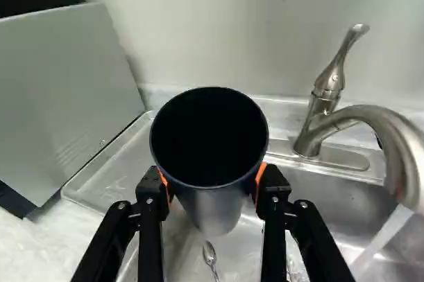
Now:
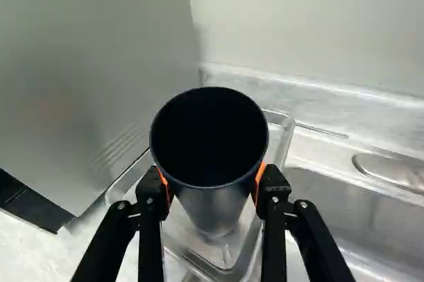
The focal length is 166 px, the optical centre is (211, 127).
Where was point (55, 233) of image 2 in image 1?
[21, 218]
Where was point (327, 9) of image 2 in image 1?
[214, 44]
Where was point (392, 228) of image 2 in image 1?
hidden
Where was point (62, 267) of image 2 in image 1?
[29, 246]
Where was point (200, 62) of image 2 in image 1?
[140, 83]
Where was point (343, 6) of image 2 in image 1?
[222, 42]
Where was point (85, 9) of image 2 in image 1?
[35, 62]
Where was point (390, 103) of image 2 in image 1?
[266, 101]
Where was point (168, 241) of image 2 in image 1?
hidden
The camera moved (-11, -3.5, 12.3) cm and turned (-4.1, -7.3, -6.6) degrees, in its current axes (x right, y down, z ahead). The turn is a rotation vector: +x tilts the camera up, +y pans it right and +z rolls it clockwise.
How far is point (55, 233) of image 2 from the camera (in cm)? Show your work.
In image 1: (21, 218)
Lens distortion: too large to triangulate
Depth by eye ≈ 21.3 cm
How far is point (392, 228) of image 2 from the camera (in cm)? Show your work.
In image 1: hidden, so can't triangulate
Depth by eye ≈ 27.8 cm
